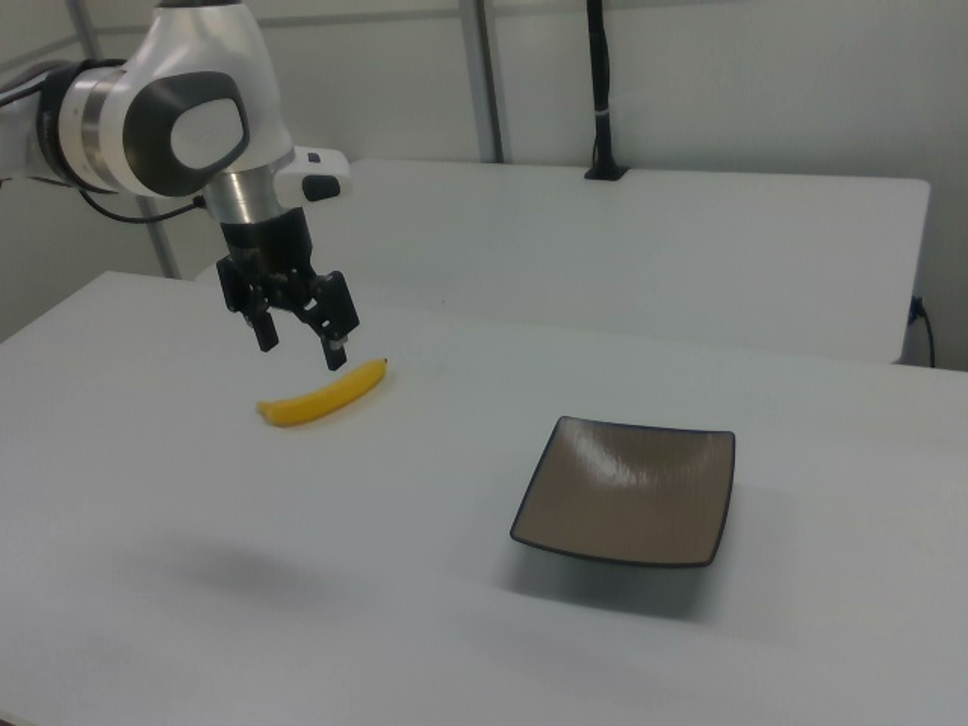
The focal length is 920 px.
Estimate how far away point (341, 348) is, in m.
0.889
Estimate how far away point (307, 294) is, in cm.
85.9
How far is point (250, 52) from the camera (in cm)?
73.8
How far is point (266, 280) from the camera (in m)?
0.873
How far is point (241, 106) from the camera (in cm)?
73.2
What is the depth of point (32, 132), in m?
0.710
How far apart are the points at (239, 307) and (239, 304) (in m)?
0.003
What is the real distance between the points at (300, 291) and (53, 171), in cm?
22.9
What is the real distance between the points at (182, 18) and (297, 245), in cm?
21.4
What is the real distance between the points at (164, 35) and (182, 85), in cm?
4.9
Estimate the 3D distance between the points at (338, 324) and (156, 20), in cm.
29.4
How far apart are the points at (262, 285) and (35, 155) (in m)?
0.227
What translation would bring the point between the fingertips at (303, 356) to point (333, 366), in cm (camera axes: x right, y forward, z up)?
3.6, -3.4, -1.1
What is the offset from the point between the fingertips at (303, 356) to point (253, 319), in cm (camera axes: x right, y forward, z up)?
-4.9, -0.6, 3.6
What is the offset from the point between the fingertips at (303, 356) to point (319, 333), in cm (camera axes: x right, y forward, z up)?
2.7, -5.7, 2.1
